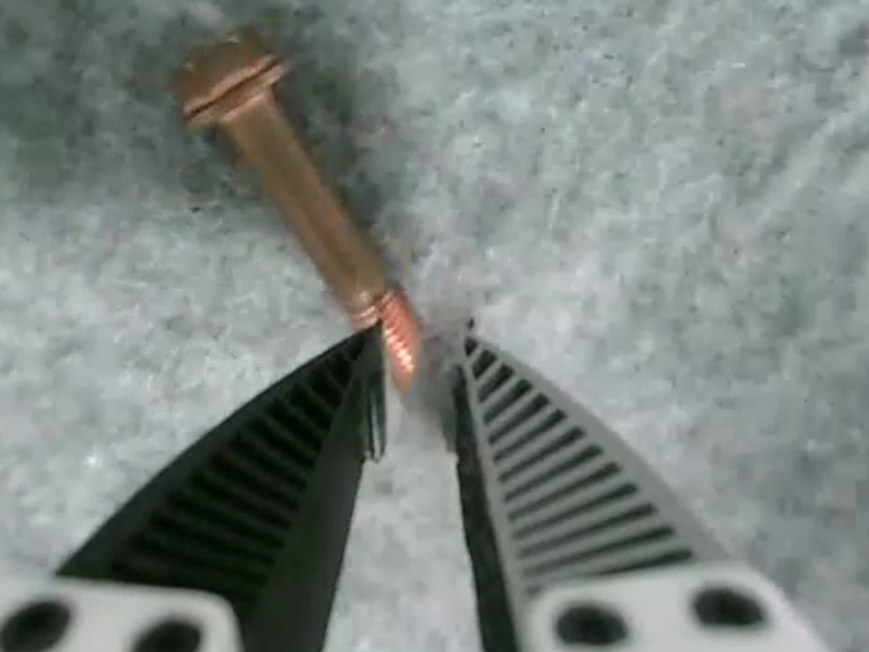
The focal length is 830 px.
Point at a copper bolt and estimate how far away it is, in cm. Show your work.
Pixel: (286, 175)
Endpoints: (199, 48), (420, 322)
Apparent size = √((420 - 199)² + (322 - 48)²) = 352 px
True size ≈ 5.6 cm
Distance = focal length · true size / apparent size = 830 · 5.6 / 352 = 13.2 cm
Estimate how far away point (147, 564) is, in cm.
8.5
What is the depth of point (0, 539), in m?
0.141
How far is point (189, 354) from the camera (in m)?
0.138
